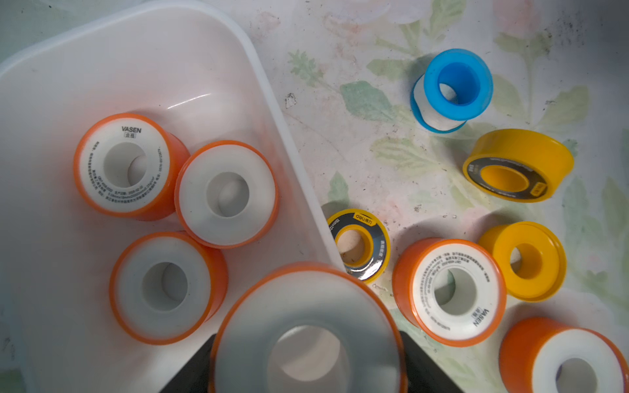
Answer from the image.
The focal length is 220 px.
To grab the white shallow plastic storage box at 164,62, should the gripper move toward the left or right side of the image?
left

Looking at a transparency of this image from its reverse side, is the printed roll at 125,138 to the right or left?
right

